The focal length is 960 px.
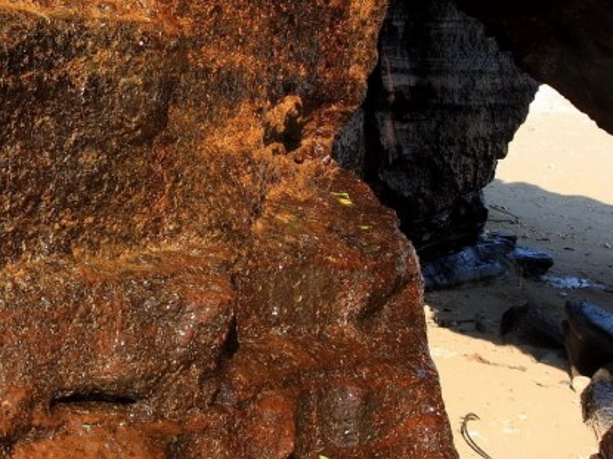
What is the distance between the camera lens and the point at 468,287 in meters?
9.34

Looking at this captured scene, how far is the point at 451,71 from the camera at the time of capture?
9.19 m

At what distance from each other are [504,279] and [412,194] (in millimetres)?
1297

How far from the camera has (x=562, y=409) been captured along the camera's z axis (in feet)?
20.5

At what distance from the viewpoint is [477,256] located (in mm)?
9747

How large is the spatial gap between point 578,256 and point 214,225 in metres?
8.81

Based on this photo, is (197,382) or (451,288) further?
(451,288)

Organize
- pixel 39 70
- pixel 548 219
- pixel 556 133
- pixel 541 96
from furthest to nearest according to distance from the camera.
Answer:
pixel 541 96, pixel 556 133, pixel 548 219, pixel 39 70

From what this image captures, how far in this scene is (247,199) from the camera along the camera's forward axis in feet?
12.5

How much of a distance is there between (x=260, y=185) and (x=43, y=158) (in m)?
1.09

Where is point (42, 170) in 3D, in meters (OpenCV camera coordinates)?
(-0.87, -0.19, 3.05)

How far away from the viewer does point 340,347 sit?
12.3 feet

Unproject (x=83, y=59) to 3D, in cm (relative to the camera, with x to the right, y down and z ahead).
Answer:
(-74, -57, 309)

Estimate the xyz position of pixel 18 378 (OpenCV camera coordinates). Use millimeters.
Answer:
(-883, 458, 2885)

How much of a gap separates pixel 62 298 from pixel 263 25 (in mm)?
1520

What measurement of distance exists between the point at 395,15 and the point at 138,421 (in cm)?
651

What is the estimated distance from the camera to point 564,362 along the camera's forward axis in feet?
23.6

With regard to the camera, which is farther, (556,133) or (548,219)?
(556,133)

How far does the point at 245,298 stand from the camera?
3.55m

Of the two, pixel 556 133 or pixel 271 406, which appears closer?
pixel 271 406

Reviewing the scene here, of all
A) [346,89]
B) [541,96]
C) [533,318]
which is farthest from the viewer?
[541,96]

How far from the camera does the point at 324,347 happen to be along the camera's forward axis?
3.70 meters

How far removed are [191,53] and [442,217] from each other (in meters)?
6.32
